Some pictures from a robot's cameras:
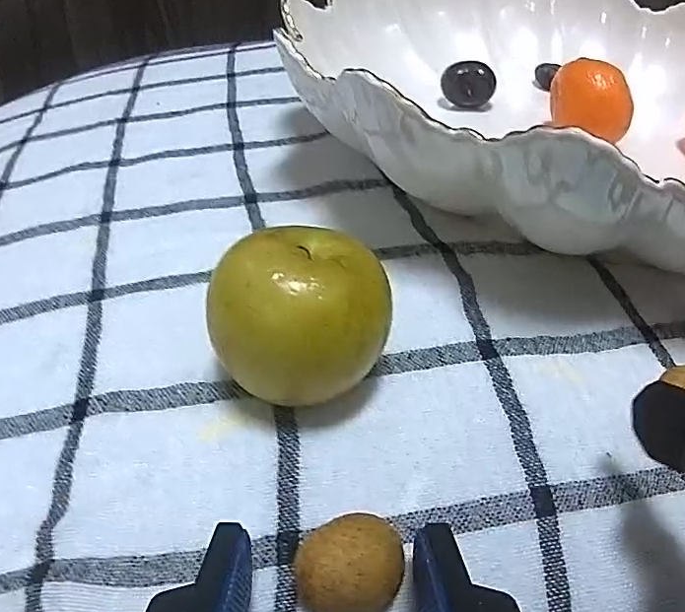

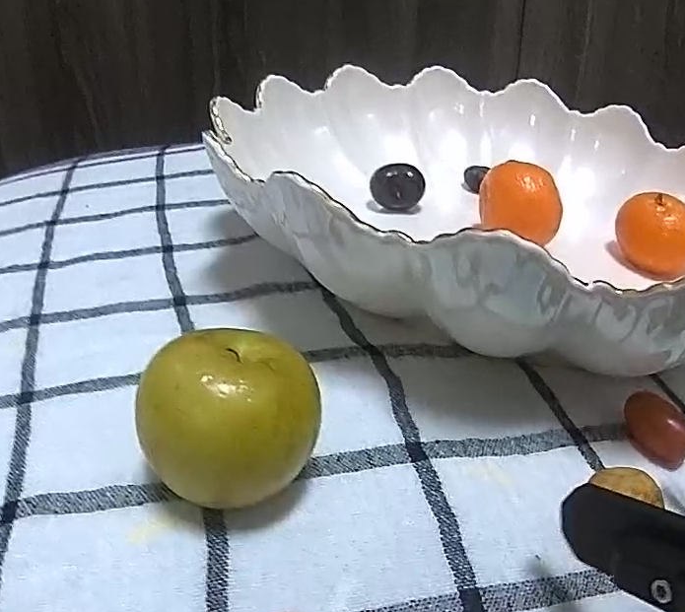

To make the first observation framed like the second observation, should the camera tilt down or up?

up

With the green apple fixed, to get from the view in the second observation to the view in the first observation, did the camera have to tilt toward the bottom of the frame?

yes

